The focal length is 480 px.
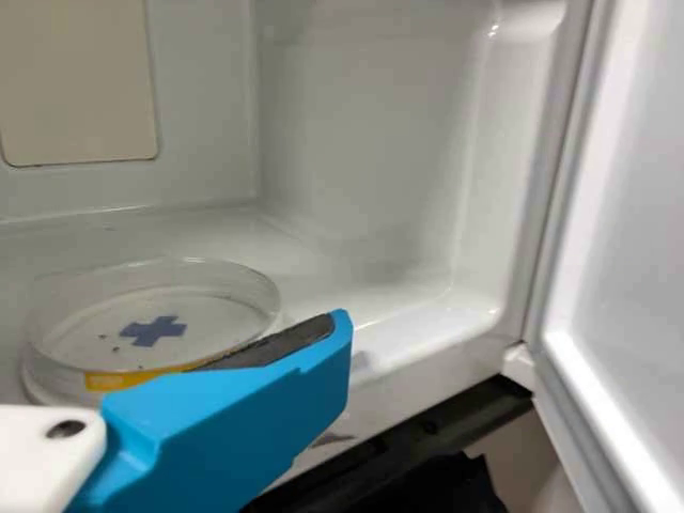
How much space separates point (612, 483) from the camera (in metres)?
0.155

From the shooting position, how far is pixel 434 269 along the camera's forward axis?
27.2cm

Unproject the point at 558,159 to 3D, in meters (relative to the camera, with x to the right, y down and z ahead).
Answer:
(0.091, -0.040, 0.203)

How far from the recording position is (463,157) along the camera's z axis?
24.6 cm

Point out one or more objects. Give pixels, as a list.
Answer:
- petri dish (214, 321)

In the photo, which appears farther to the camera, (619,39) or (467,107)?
(467,107)

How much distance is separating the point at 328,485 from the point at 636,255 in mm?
146

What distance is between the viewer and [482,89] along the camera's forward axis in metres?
0.229

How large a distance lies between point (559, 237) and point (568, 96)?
0.057 metres

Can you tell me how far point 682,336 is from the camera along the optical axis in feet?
0.483

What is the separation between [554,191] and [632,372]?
3.13 inches

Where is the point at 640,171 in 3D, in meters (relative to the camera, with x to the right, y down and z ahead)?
(0.104, -0.029, 0.169)

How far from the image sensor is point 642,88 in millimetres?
168

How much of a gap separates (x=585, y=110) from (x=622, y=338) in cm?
8.6

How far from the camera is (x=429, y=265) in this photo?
0.276 metres

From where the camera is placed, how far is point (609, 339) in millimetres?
180
